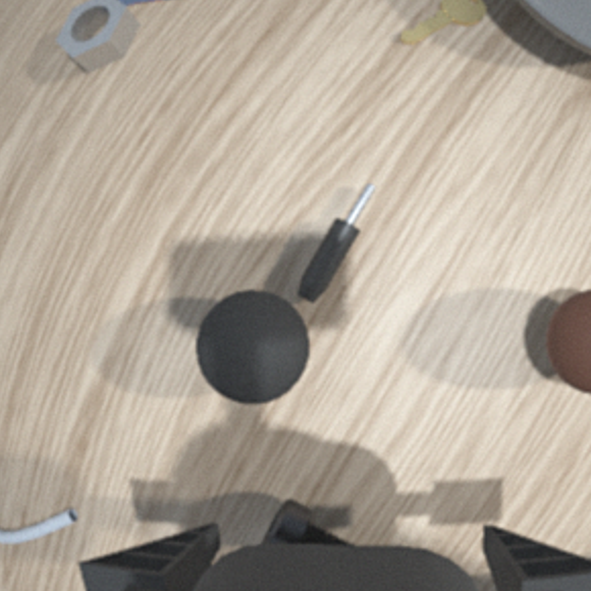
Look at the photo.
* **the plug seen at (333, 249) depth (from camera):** 16.8 centimeters
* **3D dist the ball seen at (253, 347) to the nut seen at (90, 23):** 18.3 centimeters
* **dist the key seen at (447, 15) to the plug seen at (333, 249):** 11.9 centimeters
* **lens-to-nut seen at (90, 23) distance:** 19.0 centimeters
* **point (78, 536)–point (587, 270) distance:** 26.3 centimeters
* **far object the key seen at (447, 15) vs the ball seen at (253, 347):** The key
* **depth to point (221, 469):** 18.2 centimeters
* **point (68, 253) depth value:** 19.4 centimeters
